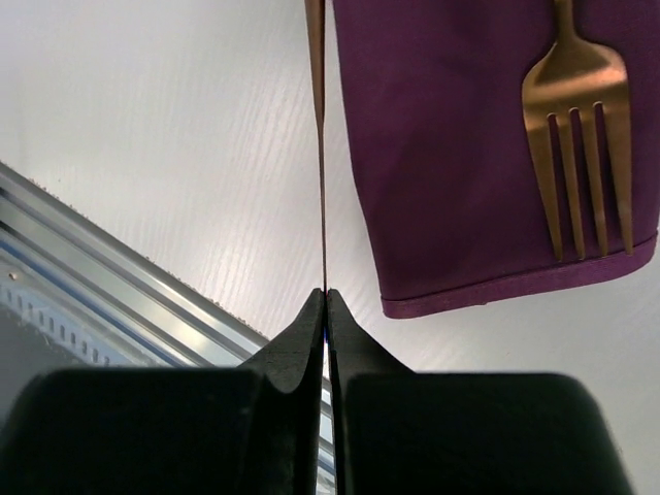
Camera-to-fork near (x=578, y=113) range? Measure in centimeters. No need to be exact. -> About 12 cm
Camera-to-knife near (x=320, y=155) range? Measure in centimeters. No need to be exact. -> About 17 cm
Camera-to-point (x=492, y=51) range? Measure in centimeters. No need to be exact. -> About 12 cm
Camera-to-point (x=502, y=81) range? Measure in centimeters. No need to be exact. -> About 12 cm
